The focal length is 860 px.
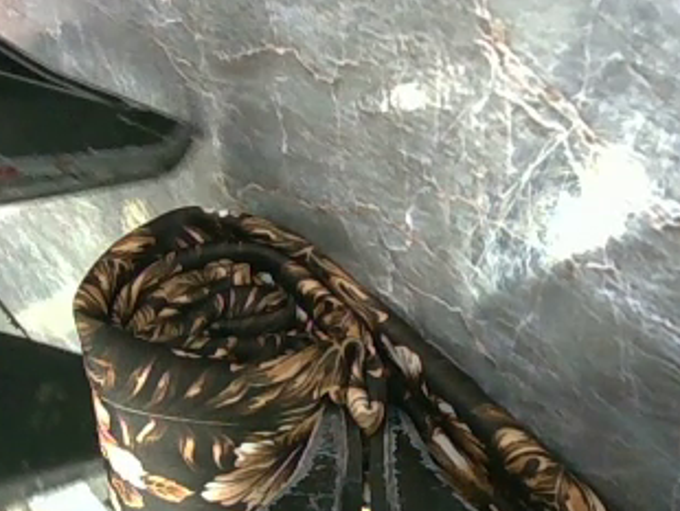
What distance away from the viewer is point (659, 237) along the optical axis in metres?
0.086

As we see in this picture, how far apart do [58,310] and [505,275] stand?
262 mm

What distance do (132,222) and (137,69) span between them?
0.055 m

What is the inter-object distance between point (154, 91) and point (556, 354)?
0.094m

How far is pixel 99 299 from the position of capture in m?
0.140

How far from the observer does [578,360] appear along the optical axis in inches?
4.17

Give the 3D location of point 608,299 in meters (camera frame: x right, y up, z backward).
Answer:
(0.031, -0.005, -0.096)

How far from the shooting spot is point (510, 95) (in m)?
0.093

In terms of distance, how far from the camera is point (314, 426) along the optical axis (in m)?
0.131

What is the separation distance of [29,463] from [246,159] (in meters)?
0.091

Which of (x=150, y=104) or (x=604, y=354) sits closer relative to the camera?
(x=604, y=354)

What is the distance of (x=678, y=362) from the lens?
0.302ft

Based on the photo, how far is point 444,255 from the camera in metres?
0.117

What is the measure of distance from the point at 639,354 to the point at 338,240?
0.056 m

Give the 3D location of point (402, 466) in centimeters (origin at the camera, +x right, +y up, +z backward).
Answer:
(0.8, -2.7, -10.9)

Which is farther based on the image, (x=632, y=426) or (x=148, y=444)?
(x=148, y=444)

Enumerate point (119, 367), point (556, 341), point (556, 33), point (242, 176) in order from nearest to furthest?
1. point (556, 33)
2. point (556, 341)
3. point (119, 367)
4. point (242, 176)

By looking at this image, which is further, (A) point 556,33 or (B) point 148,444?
(B) point 148,444

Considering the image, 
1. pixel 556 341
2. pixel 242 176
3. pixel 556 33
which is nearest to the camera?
pixel 556 33

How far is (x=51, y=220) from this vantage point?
0.272 metres

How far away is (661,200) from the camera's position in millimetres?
84

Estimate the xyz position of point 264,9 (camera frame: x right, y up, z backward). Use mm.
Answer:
(-10, 34, -122)

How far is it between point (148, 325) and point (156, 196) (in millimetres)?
60
